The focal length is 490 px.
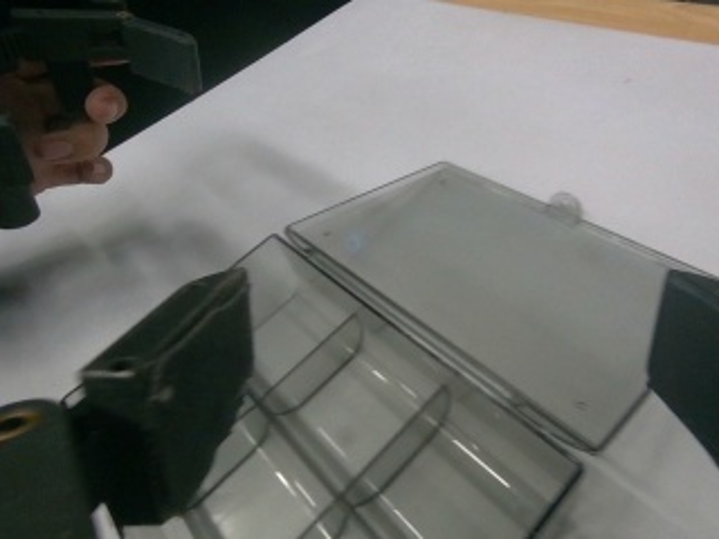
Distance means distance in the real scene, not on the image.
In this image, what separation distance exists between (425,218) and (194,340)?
239 mm

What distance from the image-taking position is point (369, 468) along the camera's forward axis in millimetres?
205

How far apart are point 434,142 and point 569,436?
242 millimetres

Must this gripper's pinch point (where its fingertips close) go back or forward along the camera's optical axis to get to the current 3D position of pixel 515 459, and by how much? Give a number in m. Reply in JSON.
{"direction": "forward", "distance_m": 0.081}

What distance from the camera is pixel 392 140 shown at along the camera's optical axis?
1.190ft

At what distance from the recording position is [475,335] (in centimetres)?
23.4

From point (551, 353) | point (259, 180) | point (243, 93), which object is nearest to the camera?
point (551, 353)

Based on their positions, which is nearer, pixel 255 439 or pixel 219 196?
pixel 255 439

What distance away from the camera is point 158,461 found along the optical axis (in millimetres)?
63

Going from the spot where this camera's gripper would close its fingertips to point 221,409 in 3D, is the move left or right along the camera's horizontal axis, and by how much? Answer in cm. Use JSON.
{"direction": "left", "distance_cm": 4.0}

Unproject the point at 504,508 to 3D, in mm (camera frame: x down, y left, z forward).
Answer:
(92, -56, 182)

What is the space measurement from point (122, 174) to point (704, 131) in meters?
0.45

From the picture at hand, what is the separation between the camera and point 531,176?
0.29 metres

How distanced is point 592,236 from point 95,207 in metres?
0.38

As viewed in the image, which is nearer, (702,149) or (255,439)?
(255,439)

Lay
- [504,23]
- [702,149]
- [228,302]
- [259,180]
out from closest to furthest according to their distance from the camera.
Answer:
1. [228,302]
2. [702,149]
3. [259,180]
4. [504,23]

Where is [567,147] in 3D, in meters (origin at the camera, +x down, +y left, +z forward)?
(-0.079, -0.133, 0.302)

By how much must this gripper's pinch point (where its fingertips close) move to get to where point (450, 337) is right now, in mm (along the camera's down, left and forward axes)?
(27, -27, 127)

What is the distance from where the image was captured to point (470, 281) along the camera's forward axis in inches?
10.10

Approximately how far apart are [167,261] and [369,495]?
0.724 ft

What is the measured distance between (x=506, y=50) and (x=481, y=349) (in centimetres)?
28.9

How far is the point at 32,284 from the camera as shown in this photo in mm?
375

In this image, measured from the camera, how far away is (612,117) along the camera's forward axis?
12.12 inches

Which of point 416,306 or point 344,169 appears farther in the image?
point 344,169

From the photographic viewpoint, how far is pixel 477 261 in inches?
10.40

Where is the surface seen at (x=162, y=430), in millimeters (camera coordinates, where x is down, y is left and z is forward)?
(20, 25, 64)

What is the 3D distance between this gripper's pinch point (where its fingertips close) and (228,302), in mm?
50
